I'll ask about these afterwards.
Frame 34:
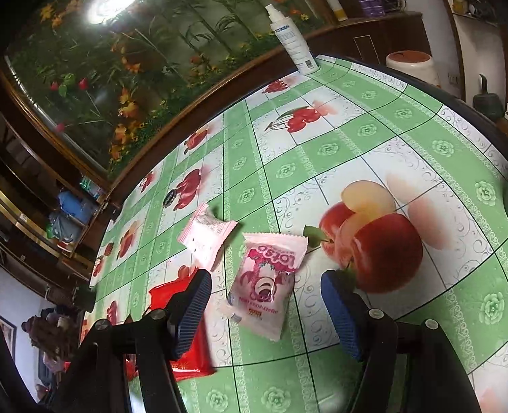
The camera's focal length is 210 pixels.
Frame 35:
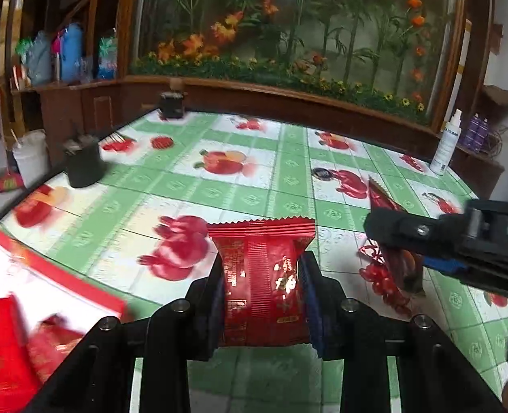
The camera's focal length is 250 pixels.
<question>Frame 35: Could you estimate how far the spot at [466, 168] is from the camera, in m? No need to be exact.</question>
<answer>1.02 metres</answer>
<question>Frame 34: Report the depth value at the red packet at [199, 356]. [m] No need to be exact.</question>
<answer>0.13 metres</answer>
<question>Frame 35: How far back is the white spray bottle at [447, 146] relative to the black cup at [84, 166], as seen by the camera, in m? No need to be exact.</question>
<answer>0.19 metres</answer>
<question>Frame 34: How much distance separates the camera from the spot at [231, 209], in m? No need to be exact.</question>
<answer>0.23 metres</answer>
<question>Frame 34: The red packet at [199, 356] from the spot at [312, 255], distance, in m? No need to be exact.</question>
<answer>0.12 metres</answer>
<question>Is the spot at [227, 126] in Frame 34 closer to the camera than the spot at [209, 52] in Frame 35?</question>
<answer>yep</answer>
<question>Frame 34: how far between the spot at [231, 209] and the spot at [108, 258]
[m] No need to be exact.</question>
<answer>0.41 metres</answer>
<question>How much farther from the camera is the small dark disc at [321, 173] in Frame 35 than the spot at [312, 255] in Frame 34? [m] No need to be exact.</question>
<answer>0.25 metres</answer>
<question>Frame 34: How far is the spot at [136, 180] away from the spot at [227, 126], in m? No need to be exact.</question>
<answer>1.13 metres</answer>
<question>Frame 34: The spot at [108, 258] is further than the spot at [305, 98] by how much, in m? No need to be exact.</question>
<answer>0.12 metres</answer>
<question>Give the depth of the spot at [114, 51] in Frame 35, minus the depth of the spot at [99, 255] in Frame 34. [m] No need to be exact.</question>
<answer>0.54 metres</answer>
